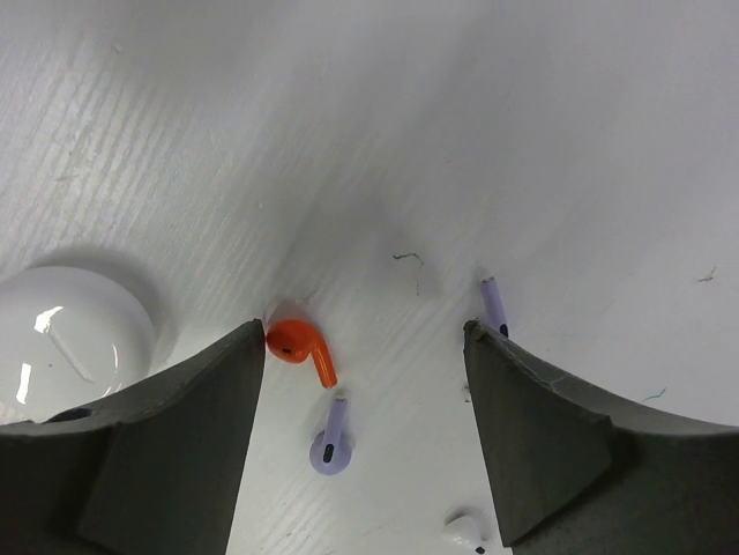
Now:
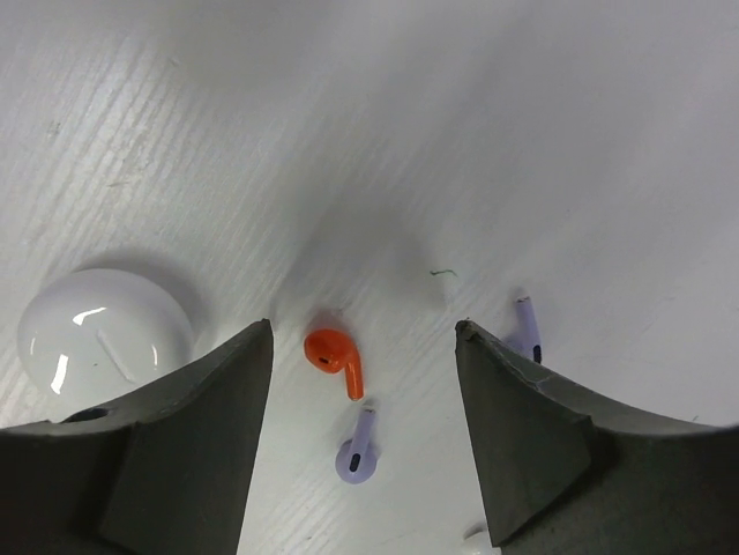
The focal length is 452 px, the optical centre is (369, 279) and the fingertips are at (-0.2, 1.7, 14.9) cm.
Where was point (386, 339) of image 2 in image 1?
[353, 326]
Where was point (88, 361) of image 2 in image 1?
[42, 361]
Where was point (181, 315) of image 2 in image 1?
[141, 311]
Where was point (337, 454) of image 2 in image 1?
[311, 446]
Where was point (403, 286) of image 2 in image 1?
[369, 272]
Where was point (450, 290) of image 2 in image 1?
[416, 274]
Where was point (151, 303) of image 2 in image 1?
[109, 300]
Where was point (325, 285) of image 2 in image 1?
[288, 274]
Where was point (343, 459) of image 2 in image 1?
[316, 450]
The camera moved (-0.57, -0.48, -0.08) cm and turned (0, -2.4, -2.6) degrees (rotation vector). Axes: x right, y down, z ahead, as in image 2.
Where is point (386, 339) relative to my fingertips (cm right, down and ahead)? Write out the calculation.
Match in image 1: (353, 326)
Lens distortion: small
With the camera's turn undone = (353, 326) rotated by (0, 2.4, 2.6) degrees = (370, 326)
Shift in x = 370 - 386 = -16 px
Pixels from centre = 370 - 369 = 1 px
Depth = (focal length × move right - pixels from centre × move ahead) / shift = (452 × (-0.57) - 1 × (-0.08)) / (-16) = (-257.64 - (-0.08)) / (-16) = -257.56 / (-16) = 16.1 cm
Right of the camera = (x - centre x) × depth / focal length = (386 - 369) × 16.1 / 452 = 0.6 cm
Down from the camera = (y - centre y) × depth / focal length = (339 - 279) × 16.1 / 452 = 2.1 cm
From the fingertips = (right, down, depth) - fingertips = (0.6, 2.1, 16.1) - (-0.2, 1.7, 14.9) = (0.8, 0.4, 1.2) cm
Is that point where the fingertips would close? maybe
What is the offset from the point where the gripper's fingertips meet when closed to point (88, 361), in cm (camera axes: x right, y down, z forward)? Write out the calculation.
Match in image 1: (42, 361)
Lens distortion: small
With the camera's turn undone = (42, 361) rotated by (0, 2.4, 2.6) degrees = (67, 345)
Shift in x = 67 - 88 = -21 px
Pixels from centre = 67 - 369 = -302 px
Depth = (focal length × move right - pixels from centre × move ahead) / shift = (452 × (-0.57) - (-302) × (-0.08)) / (-21) = (-257.64 - 24.16) / (-21) = -281.8 / (-21) = 13.4 cm
Right of the camera = (x - centre x) × depth / focal length = (88 - 369) × 13.4 / 452 = -8.3 cm
Down from the camera = (y - centre y) × depth / focal length = (361 - 279) × 13.4 / 452 = 2.4 cm
From the fingertips = (right, down, depth) - fingertips = (-8.3, 2.4, 13.4) - (-0.2, 1.7, 14.9) = (-8.1, 0.7, -1.5) cm
Is that point where the fingertips would close? no
